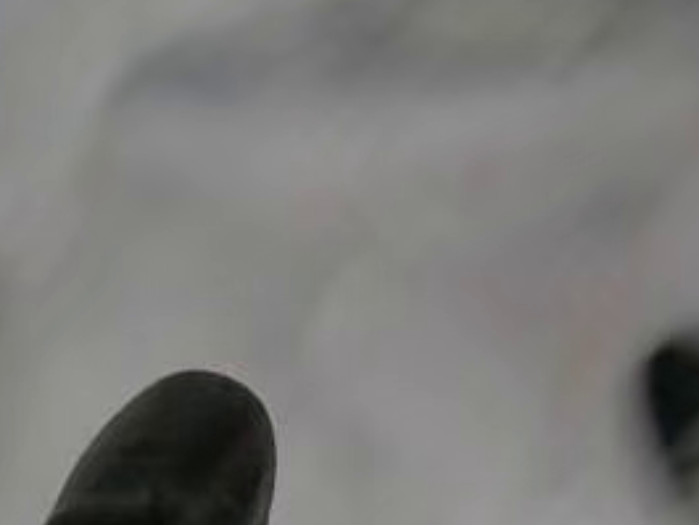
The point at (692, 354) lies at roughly 565 mm from the camera.
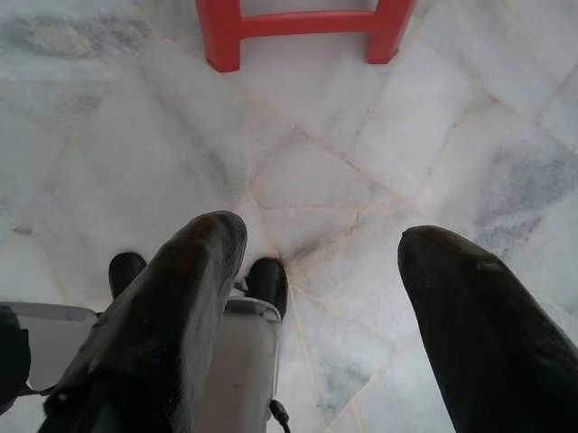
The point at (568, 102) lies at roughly 653 mm from the camera.
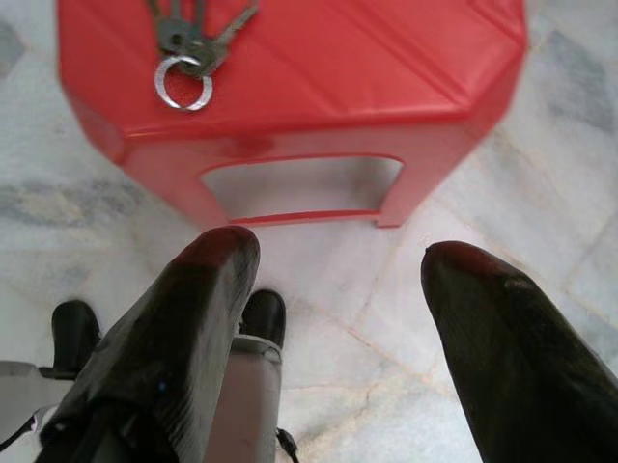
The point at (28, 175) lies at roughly 639 mm from the camera.
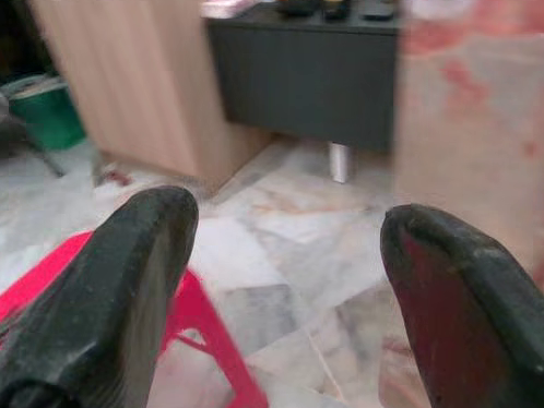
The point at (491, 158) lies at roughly 374 mm from the camera.
